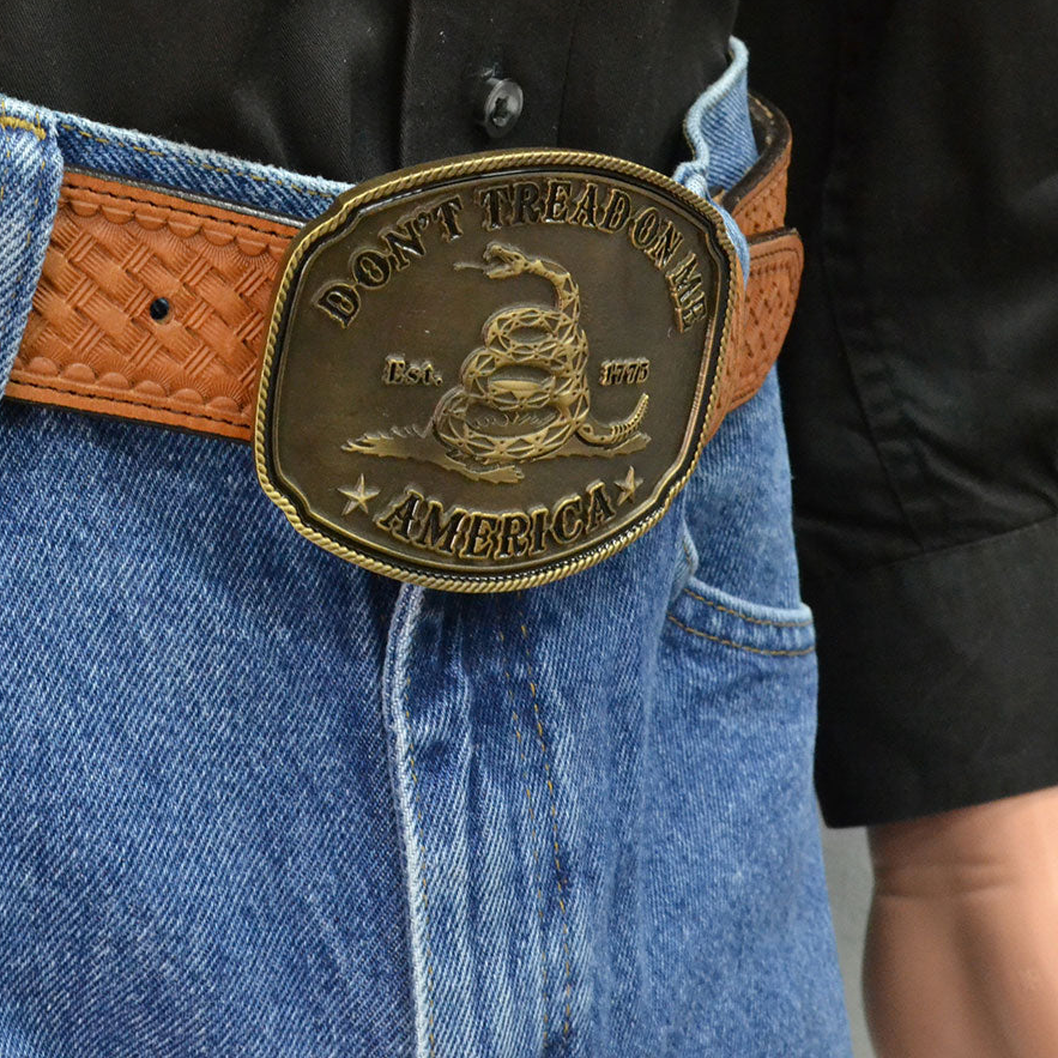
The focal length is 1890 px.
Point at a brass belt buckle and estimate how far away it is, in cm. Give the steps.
Pixel: (495, 366)
Endpoints: (268, 491), (725, 233)
Size in the image = sqrt((725 - 268)**2 + (491 - 233)**2) = 525 px
True size ~ 9.7 cm
Distance = focal length * true size / size in the image = 1890 * 9.7 / 525 = 34.9 cm
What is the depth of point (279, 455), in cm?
33.6
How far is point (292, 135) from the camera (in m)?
0.351
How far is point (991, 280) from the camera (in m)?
0.500
